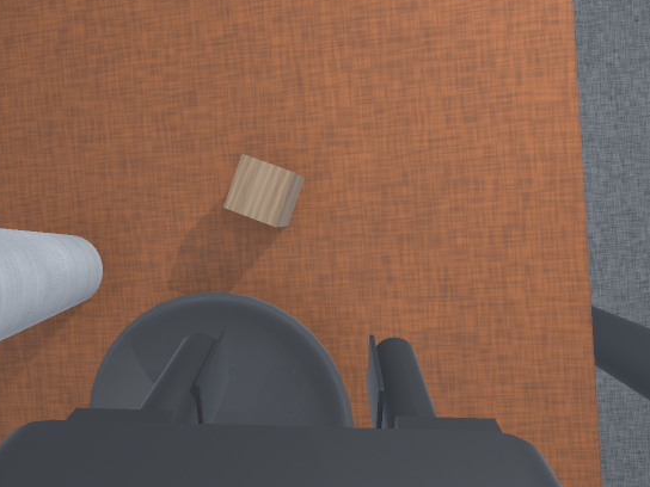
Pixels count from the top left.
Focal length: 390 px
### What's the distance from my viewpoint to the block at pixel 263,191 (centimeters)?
22.9 cm

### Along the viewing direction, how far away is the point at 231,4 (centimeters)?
25.7 cm

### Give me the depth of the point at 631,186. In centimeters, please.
101.9 cm

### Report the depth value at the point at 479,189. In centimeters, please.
24.8 cm

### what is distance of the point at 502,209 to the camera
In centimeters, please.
24.8 cm

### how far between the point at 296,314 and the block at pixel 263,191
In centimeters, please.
9.0 cm

